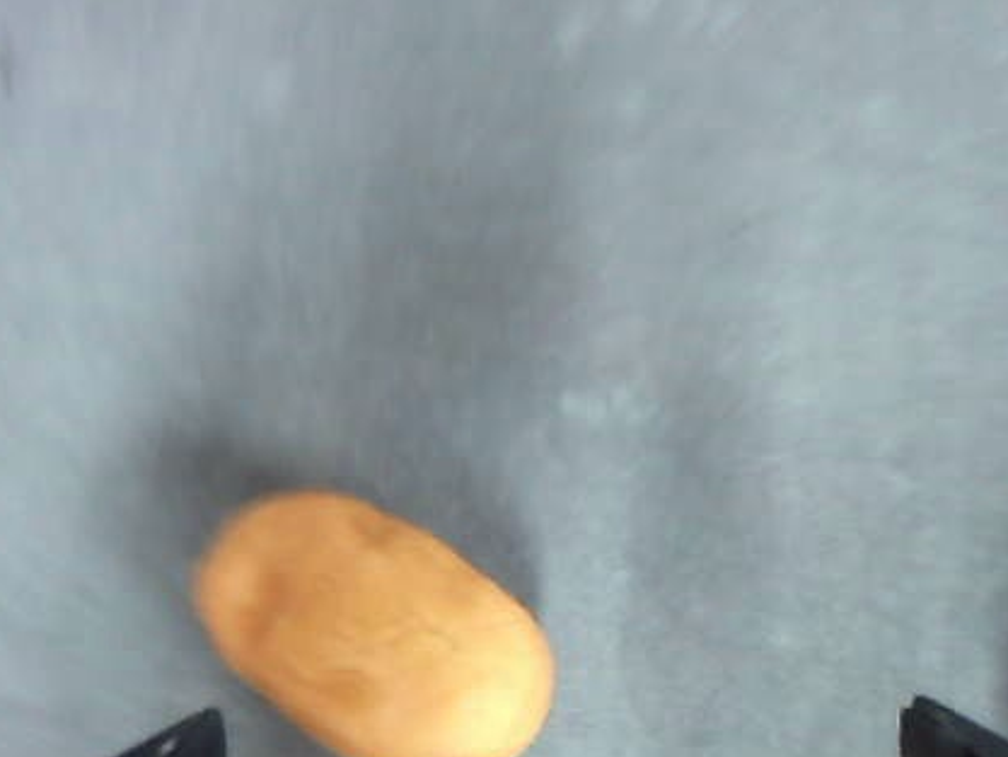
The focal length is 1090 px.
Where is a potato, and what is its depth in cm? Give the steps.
Location: (383, 637)
Edges: (225, 520), (523, 752)
Size in pixels = √((523 - 225)² + (752 - 520)²) = 378 px
Actual size ≈ 9.6 cm
Depth = focal length × actual size / size in pixels = 1090 × 9.6 / 378 = 27.7 cm
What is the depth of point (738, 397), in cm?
36.8
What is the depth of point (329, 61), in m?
0.36
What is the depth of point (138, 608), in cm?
30.5
